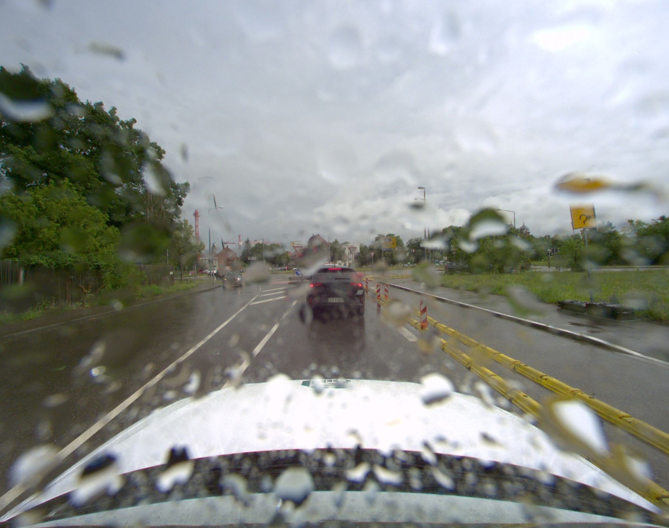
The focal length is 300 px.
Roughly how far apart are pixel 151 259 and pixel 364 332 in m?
19.4

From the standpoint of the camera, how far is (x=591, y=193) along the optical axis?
813 cm

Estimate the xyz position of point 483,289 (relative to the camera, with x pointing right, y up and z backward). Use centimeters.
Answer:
(691, -118, -1447)

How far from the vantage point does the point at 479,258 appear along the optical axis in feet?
96.8

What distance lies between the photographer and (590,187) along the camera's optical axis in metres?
8.18

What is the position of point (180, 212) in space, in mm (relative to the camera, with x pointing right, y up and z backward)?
(-15655, 5075, -29898)

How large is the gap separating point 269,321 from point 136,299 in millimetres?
11367

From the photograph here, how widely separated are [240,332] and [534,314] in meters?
7.79

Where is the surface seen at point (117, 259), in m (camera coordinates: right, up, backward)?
(-11.72, 0.22, -15.79)

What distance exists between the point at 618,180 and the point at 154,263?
961 inches

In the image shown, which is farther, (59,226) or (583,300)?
(59,226)

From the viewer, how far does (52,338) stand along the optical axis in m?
11.3

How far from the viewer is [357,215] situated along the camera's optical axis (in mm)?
27151

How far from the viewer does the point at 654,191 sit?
7.35 meters

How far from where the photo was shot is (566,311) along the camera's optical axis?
28.1 ft

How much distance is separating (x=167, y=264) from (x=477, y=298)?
22618 mm

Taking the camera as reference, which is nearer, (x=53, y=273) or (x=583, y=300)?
(x=583, y=300)

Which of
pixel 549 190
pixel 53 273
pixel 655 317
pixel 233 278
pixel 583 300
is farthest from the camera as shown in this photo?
pixel 233 278

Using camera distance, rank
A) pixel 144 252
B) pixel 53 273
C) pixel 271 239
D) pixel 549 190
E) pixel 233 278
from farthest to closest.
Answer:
pixel 271 239
pixel 233 278
pixel 144 252
pixel 53 273
pixel 549 190

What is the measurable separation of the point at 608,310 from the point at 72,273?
1900 cm

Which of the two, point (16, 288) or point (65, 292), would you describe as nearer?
point (16, 288)

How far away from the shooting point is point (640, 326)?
21.8ft

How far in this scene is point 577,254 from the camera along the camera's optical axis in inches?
1174
